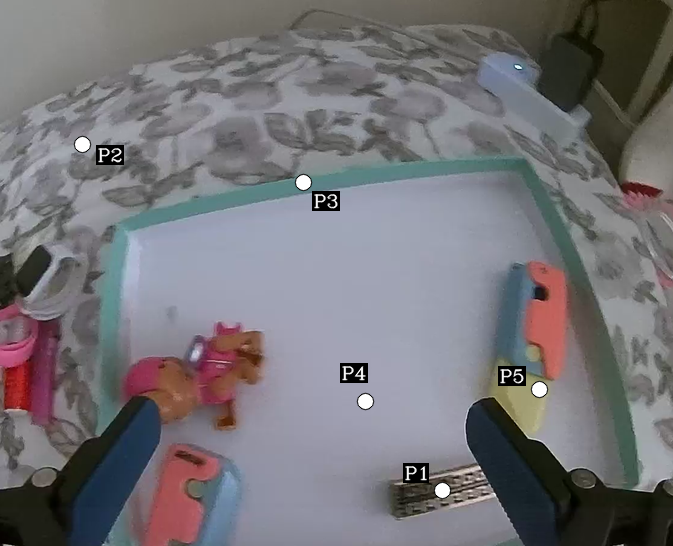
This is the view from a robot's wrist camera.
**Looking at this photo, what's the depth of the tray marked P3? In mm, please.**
231

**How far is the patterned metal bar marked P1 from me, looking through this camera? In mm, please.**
158

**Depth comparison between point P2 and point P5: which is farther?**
point P2

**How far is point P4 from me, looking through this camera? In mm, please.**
193

